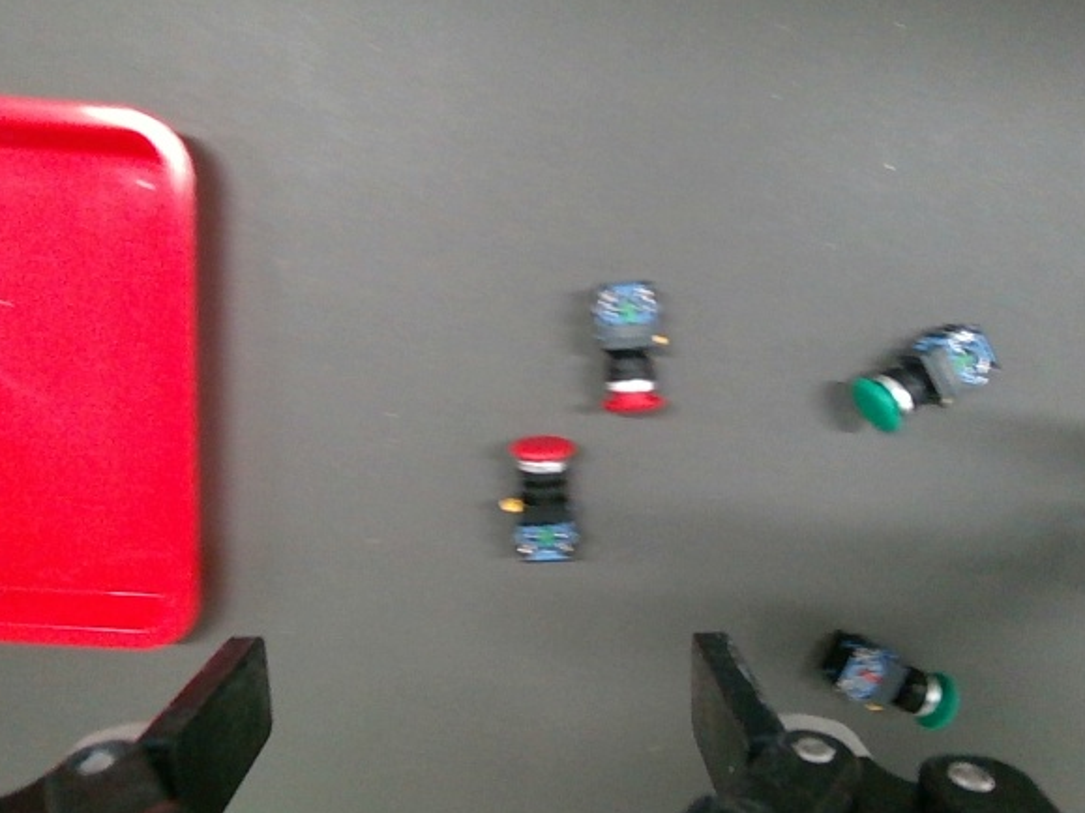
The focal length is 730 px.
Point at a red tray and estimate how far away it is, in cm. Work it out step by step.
Location: (59, 203)
Edge pixels: (60, 102), (60, 643)
Apparent size = 643 - 102 = 541 px
Real size ≈ 33.8 cm
Distance from the camera = focal length × real size / apparent size = 730 × 33.8 / 541 = 45.6 cm
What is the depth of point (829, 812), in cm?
9.2
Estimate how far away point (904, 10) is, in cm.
43.5
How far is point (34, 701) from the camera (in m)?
0.502
